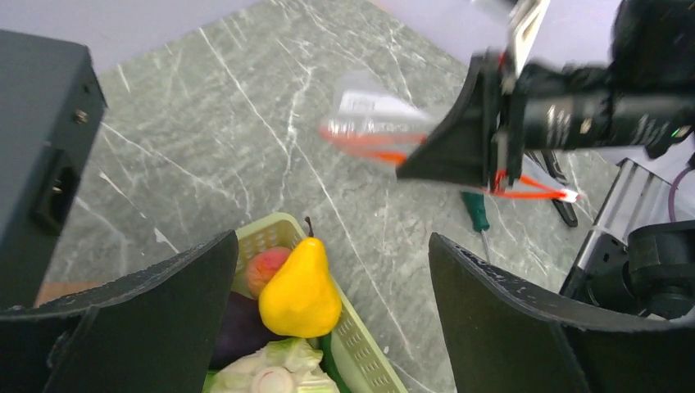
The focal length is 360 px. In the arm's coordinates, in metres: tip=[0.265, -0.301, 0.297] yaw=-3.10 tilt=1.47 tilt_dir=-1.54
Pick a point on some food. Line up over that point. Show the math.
Food: at (300, 304)
Where the gripper would land: (302, 334)
Error right in the image ≈ -0.004 m
Error up in the image ≈ 0.020 m
Image right, in the arm's axes = (cos(yaw), sin(yaw)) = (cos(-3.10), sin(-3.10)) = (-0.999, -0.042)
Image up, in the arm's axes = (-sin(yaw), cos(yaw)) = (0.042, -0.999)
Move = error right × image right + error up × image up = -0.004 × (-0.999, -0.042) + 0.020 × (0.042, -0.999) = (0.005, -0.020) m
New position = tip + move = (0.265, -0.301) + (0.005, -0.020) = (0.270, -0.321) m
Length of the move = √(0.005² + (-0.020)²) = 0.021 m
Lined up before moving (within 0.02 m)? 0.021 ≥ 0.02, so no
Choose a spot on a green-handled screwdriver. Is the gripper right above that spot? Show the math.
Green-handled screwdriver: at (474, 200)
Where the gripper would land: (302, 334)
Error right in the image ≈ 0.231 m
Error up in the image ≈ 0.209 m
Image right, in the arm's axes = (cos(yaw), sin(yaw)) = (cos(-3.10), sin(-3.10)) = (-0.999, -0.042)
Image up, in the arm's axes = (-sin(yaw), cos(yaw)) = (0.042, -0.999)
Move = error right × image right + error up × image up = 0.231 × (-0.999, -0.042) + 0.209 × (0.042, -0.999) = (-0.222, -0.218) m
New position = tip + move = (0.265, -0.301) + (-0.222, -0.218) = (0.043, -0.519) m
Length of the move = √((-0.222)² + (-0.218)²) = 0.311 m
Lined up (within 0.02 m)? 0.311 ≥ 0.02, so no
